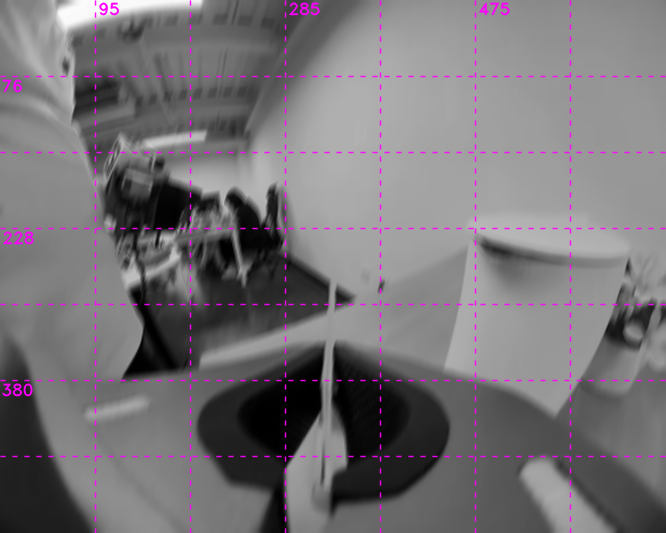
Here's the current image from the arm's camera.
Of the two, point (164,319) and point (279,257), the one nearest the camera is point (164,319).
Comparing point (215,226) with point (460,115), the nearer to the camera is point (460,115).
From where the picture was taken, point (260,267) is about 3.1 metres away.
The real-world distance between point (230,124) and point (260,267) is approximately 3.8 metres.
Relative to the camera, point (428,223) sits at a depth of 0.9 metres.
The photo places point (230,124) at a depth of 3.9 metres.
